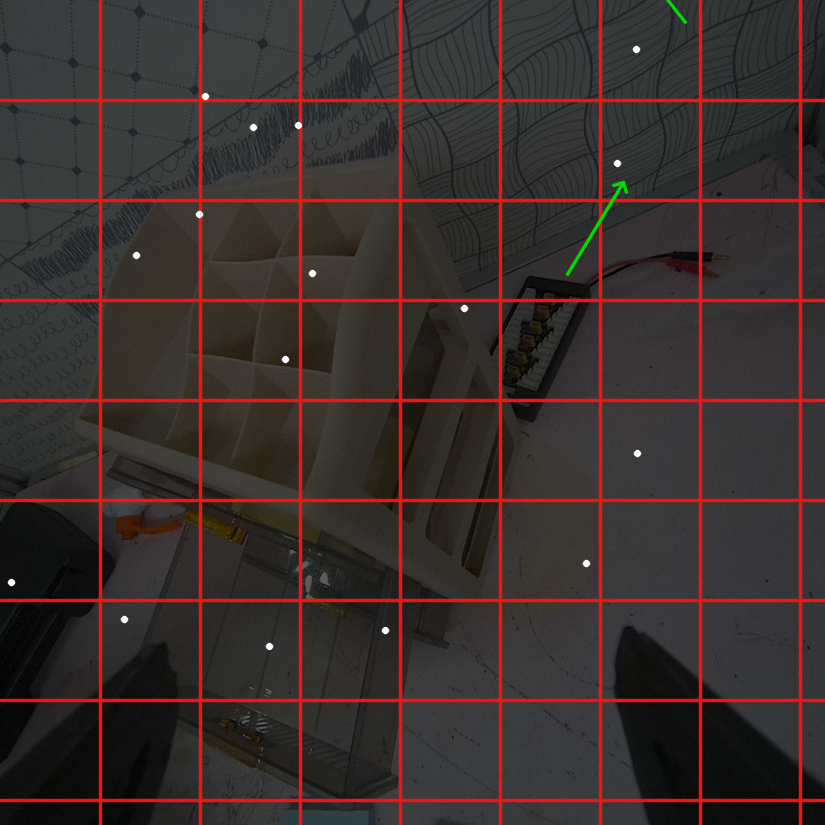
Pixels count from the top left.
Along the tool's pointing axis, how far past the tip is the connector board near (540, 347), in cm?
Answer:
36.8 centimeters
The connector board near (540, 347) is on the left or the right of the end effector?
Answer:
right
